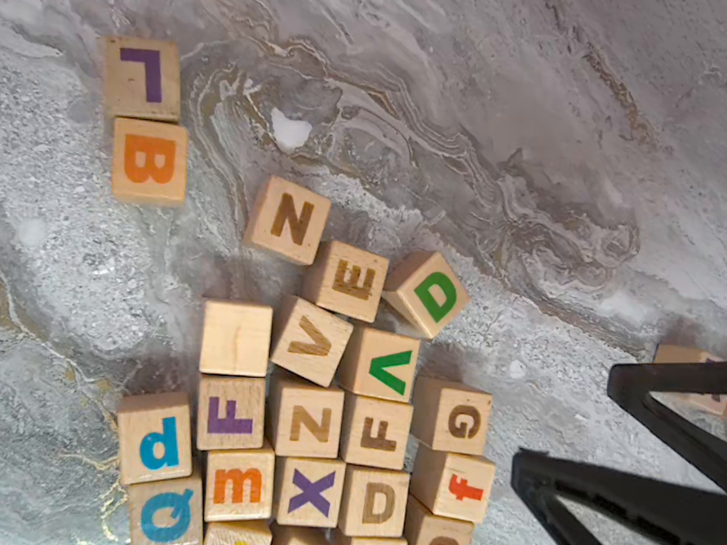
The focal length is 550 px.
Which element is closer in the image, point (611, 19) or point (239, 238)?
point (239, 238)

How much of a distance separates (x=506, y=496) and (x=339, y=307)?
0.512 feet

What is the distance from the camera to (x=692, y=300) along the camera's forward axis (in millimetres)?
366

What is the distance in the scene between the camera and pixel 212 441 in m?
0.23

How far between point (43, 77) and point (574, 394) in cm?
31.9

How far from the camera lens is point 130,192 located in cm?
21.9

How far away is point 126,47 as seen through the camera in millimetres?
219

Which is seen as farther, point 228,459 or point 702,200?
point 702,200

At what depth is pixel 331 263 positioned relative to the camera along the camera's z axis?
0.25m

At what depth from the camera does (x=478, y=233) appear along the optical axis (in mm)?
311

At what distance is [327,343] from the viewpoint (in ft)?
0.81

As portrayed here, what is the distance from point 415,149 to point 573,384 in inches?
6.32

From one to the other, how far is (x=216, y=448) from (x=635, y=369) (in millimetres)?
175

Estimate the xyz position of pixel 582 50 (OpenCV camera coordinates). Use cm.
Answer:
(12.4, -11.9, 33.5)

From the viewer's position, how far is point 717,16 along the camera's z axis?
1.219 feet

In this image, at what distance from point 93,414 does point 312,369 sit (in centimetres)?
10.2

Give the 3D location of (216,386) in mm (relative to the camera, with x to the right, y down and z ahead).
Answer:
(-64, 47, 231)

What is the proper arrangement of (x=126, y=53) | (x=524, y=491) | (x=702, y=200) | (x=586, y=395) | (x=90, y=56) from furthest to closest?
(x=702, y=200) → (x=586, y=395) → (x=90, y=56) → (x=126, y=53) → (x=524, y=491)

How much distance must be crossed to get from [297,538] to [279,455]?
38 mm

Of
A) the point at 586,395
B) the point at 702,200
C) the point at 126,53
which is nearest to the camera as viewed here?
the point at 126,53

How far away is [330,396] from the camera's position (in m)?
0.25

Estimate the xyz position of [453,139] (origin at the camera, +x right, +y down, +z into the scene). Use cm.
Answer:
(4.7, -6.6, 30.6)
